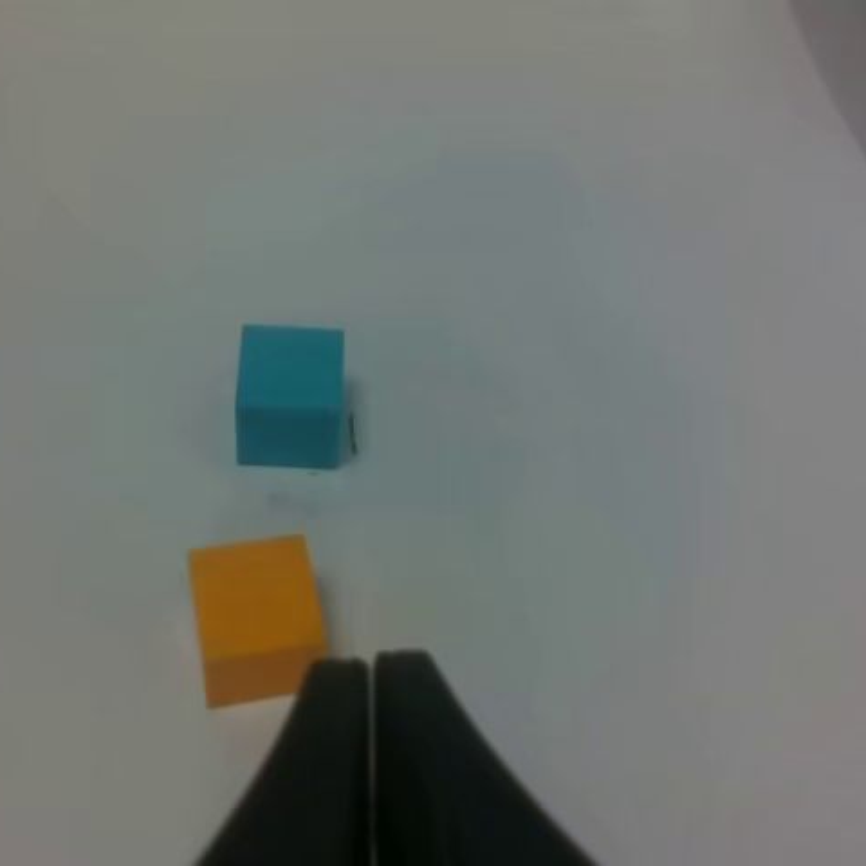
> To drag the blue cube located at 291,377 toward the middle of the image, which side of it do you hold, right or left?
right
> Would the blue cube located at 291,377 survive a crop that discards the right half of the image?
yes
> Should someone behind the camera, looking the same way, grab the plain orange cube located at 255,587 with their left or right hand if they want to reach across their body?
right
